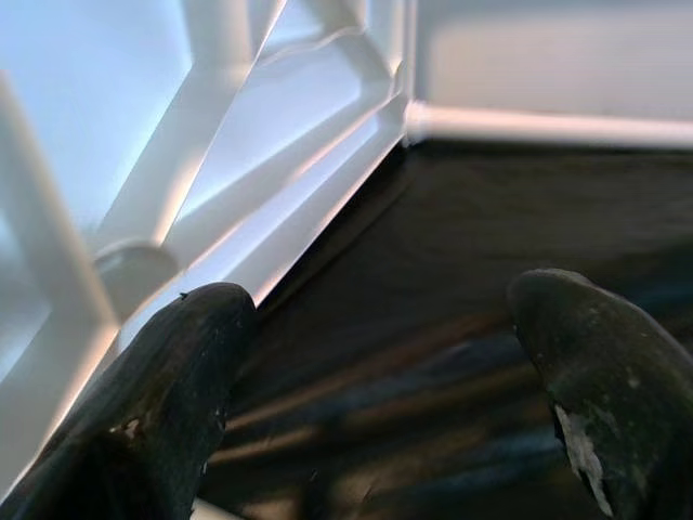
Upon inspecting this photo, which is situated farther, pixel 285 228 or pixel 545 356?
pixel 285 228

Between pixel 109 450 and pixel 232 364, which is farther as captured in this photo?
pixel 232 364

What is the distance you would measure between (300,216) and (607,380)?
0.282 metres

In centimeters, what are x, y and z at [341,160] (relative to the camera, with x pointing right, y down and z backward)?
(-0.3, -8.0, -39.5)

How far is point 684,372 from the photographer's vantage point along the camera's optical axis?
59 mm

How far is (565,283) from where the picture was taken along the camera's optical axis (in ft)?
0.274

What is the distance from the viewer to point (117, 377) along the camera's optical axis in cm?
6.3

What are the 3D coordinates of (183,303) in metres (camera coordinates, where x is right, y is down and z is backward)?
(-0.030, 0.010, -0.081)

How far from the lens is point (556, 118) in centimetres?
46.9

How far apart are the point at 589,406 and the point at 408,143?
0.454m

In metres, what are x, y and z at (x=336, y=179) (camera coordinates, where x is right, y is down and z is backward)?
(-0.008, -0.061, -0.376)

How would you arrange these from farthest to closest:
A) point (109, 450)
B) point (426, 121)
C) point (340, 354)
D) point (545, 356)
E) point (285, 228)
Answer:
point (426, 121) > point (285, 228) > point (340, 354) > point (545, 356) > point (109, 450)

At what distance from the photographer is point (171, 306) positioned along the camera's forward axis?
0.266 ft

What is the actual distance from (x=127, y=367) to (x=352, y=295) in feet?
0.700

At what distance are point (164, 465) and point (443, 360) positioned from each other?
175 millimetres

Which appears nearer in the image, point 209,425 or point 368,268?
point 209,425

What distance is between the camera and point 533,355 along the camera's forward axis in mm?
83

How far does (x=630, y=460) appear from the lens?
0.199 ft

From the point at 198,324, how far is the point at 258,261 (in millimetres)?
229

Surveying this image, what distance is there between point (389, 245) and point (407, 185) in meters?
0.109

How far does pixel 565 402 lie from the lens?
0.234 ft

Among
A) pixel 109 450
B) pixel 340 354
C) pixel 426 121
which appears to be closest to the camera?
pixel 109 450

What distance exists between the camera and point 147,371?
63 mm
